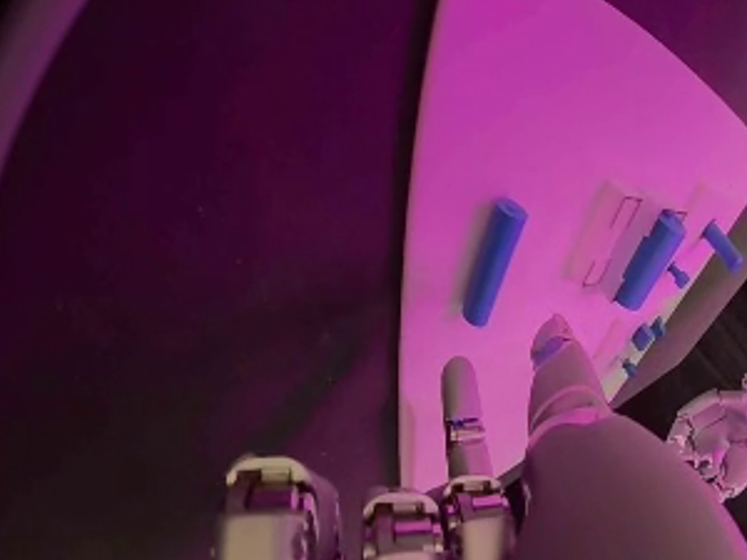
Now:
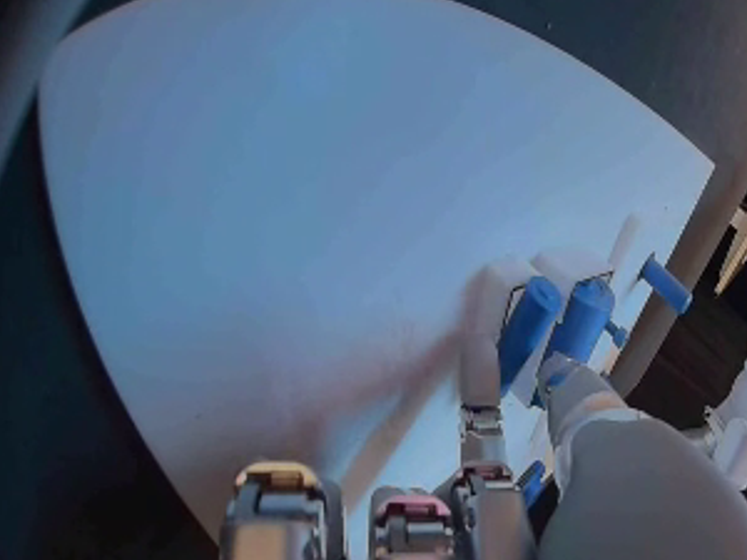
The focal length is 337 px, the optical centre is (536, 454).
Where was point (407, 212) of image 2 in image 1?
[588, 117]
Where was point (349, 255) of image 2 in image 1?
[556, 126]
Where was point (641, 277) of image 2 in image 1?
[703, 237]
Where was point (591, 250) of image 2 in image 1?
[674, 193]
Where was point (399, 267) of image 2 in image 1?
[575, 148]
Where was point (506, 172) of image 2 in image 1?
[639, 117]
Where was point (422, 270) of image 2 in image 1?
[584, 156]
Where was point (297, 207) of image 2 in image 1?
[544, 85]
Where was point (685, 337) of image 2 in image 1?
[727, 338]
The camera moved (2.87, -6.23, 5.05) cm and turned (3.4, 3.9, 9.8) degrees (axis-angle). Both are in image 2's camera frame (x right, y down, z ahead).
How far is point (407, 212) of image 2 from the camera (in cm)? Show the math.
In image 1: (588, 117)
Lens distortion: too large to triangulate
Depth by eye ≈ 7.7 cm
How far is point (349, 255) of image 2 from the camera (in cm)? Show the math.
In image 1: (556, 126)
Lens distortion: too large to triangulate
Depth by eye ≈ 7.1 cm
